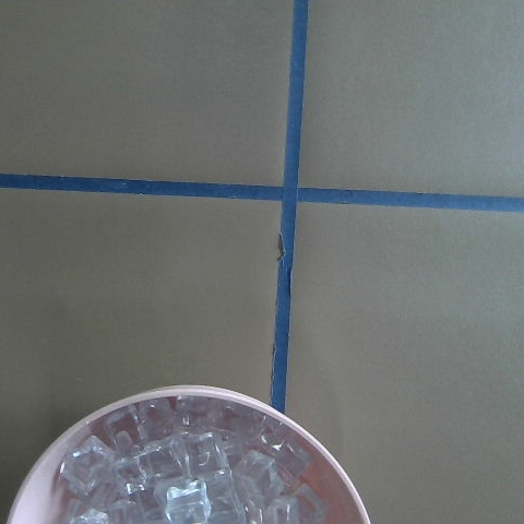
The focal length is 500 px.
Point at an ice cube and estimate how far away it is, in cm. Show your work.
Pixel: (86, 464)
Opposite edges: (67, 481), (109, 448)
Size in pixels = √((109 − 67)² + (481 − 448)²) = 53 px
Actual size ≈ 3.2 cm
Depth = focal length × actual size / size in pixels = 500 × 3.2 / 53 = 30.2 cm
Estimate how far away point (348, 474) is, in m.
0.364
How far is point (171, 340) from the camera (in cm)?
36.7
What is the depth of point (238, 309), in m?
0.364
